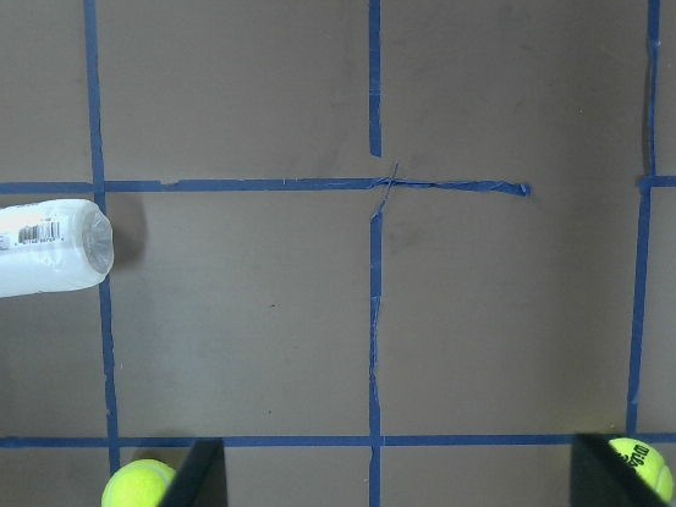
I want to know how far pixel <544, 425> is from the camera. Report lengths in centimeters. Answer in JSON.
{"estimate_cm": 53.3}
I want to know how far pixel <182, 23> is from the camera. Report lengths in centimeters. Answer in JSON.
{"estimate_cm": 48.2}
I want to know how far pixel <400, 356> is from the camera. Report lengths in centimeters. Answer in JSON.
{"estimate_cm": 52.5}
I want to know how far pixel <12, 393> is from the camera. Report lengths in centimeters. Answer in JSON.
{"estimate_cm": 54.0}
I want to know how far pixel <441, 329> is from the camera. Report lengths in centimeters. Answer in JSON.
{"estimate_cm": 52.0}
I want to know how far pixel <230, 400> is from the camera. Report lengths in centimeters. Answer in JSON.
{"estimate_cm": 53.6}
